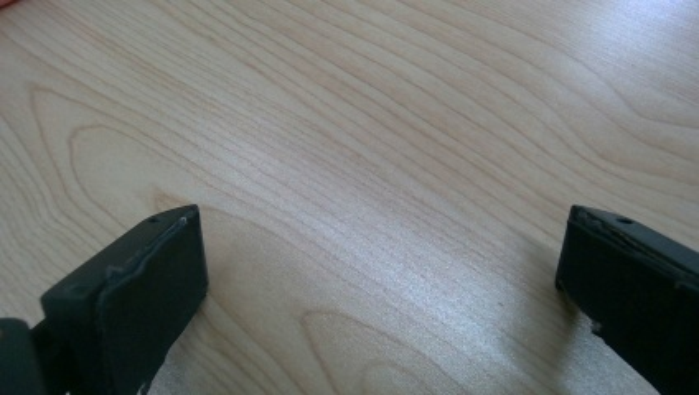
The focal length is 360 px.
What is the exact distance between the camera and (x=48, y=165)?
0.113 metres

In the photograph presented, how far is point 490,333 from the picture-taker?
0.091 meters

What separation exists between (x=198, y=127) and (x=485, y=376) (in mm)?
112

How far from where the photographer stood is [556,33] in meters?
0.139

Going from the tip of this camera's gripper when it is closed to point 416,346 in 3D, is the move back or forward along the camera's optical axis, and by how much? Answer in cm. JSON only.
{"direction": "back", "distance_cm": 2.3}

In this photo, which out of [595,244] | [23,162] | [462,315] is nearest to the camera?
[595,244]

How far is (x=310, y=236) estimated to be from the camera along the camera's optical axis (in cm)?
10.2

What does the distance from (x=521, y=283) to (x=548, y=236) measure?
0.017 metres

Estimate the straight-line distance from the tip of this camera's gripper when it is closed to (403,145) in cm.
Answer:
2.5

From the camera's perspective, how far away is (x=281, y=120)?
12.0cm

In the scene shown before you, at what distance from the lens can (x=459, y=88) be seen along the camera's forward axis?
0.415 ft

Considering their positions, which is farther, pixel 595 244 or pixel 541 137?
pixel 541 137

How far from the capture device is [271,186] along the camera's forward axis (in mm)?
109

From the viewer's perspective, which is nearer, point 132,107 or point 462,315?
point 462,315

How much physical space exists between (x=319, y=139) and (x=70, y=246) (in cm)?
7.9

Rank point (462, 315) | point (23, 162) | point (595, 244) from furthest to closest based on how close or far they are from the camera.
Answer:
point (23, 162), point (462, 315), point (595, 244)

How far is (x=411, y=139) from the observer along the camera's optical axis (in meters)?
0.117

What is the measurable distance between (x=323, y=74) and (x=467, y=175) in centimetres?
6.2

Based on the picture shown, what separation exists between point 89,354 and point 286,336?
0.148 feet

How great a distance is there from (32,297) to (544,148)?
0.155 m

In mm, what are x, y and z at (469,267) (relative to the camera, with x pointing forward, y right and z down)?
(98, 33, 19)

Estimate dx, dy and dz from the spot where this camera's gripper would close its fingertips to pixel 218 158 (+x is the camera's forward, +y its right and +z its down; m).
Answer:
(0.002, -0.050, -0.019)

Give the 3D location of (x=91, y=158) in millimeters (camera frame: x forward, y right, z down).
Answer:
(114, -83, -12)

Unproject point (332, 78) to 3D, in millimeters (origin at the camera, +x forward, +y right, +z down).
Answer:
(129, -6, -43)

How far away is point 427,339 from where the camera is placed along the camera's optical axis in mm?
90

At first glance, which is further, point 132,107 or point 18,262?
point 132,107

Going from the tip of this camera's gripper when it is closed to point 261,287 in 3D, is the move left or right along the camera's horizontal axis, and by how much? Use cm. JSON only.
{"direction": "left", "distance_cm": 3.2}
